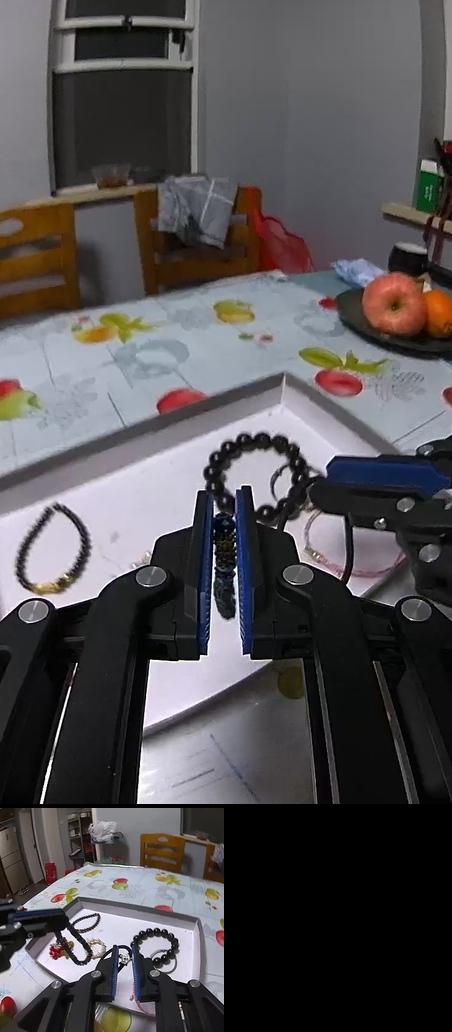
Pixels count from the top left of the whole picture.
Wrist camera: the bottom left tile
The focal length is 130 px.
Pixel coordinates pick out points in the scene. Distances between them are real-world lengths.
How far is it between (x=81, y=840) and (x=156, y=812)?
1.68m

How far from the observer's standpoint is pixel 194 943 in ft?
0.68

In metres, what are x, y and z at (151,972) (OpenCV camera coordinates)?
(0.025, 0.035, 0.077)

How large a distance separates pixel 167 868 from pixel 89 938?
104.0 centimetres

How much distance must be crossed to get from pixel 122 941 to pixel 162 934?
0.255ft

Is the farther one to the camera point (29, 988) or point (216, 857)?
point (216, 857)

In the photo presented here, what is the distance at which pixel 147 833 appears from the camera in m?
1.00

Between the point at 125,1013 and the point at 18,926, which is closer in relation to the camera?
the point at 18,926

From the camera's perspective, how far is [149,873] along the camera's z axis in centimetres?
49.1

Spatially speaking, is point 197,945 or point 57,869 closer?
point 197,945

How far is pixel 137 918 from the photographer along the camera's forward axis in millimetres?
279

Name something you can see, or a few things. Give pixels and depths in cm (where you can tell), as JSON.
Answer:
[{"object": "thin silver bangle", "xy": [165, 963]}, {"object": "small silver pendant", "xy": [125, 959]}, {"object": "fruit-print cloth", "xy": [167, 889], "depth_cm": 37.9}]

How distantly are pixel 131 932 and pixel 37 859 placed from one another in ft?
11.64

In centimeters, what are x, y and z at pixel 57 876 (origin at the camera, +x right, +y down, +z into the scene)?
(-108.1, -84.7, 227.9)

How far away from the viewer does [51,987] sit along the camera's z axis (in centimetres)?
6.5

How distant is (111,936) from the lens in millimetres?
254

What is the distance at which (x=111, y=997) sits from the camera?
6.8 centimetres

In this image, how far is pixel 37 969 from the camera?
208 mm
